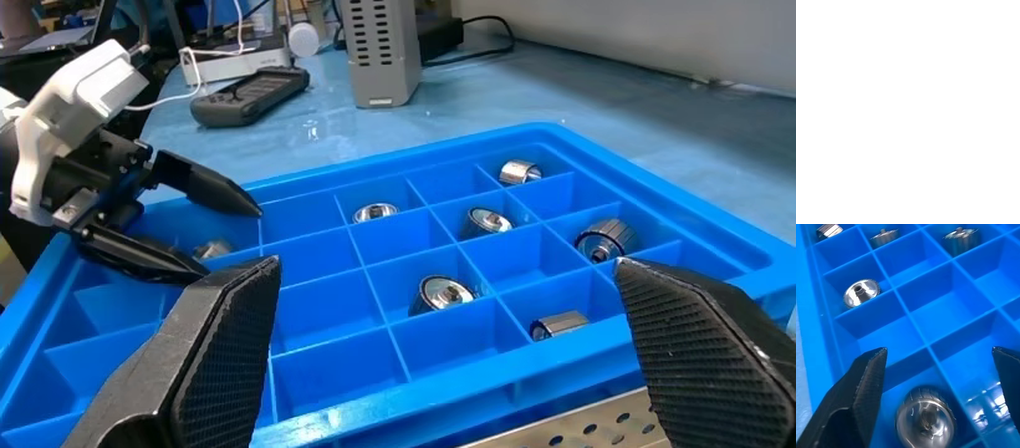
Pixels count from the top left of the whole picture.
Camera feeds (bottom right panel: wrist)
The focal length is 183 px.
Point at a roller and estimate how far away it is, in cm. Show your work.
Position in the image: (925, 419)
Edge pixels: (895, 416), (954, 416)
Apparent size = 954 - 895 = 59 px
True size: about 3.3 cm
Depth = focal length * true size / apparent size = 183 * 3.3 / 59 = 10.2 cm
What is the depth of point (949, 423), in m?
0.098
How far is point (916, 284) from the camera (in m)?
0.150
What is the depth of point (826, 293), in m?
0.150
